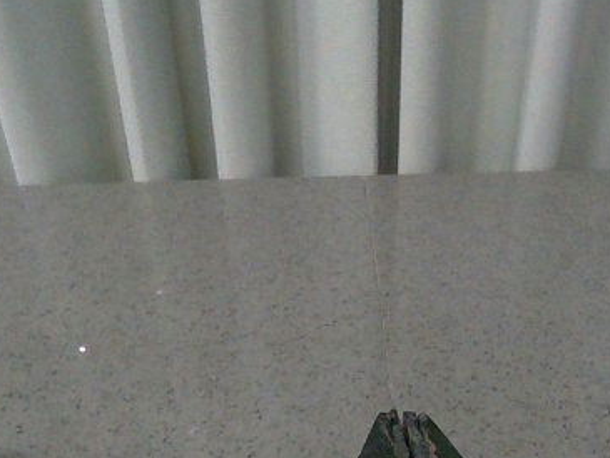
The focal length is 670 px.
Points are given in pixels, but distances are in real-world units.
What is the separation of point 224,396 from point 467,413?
0.134m

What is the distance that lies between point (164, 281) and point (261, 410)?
0.521 feet

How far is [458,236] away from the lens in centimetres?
52.9

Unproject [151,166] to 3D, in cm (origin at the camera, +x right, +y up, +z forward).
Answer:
(-15.0, 6.0, 66.3)

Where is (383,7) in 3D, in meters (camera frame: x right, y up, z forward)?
(0.070, 0.197, 0.609)

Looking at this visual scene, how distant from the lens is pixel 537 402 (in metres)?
0.356

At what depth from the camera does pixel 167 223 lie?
567mm

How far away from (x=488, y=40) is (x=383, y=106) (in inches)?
4.41

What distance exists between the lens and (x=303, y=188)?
24.49 inches

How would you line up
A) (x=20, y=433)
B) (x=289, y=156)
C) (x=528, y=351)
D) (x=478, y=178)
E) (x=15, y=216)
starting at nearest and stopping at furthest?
(x=20, y=433) → (x=528, y=351) → (x=15, y=216) → (x=478, y=178) → (x=289, y=156)

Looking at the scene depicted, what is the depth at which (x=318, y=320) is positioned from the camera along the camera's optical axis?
0.433 m

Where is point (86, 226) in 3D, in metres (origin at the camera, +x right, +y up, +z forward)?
(-0.183, 0.001, 0.565)

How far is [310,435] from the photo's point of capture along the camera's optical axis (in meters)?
0.340

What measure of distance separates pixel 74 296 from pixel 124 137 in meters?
0.262

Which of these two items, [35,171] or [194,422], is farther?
[35,171]

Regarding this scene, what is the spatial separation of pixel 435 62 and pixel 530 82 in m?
0.092

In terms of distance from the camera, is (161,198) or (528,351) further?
(161,198)

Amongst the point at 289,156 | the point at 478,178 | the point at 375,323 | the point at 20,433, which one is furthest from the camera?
the point at 289,156

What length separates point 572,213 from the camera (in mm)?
560

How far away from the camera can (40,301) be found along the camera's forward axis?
1.521ft

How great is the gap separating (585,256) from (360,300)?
7.16 inches

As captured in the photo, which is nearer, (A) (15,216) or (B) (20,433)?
(B) (20,433)

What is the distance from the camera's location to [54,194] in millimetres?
625
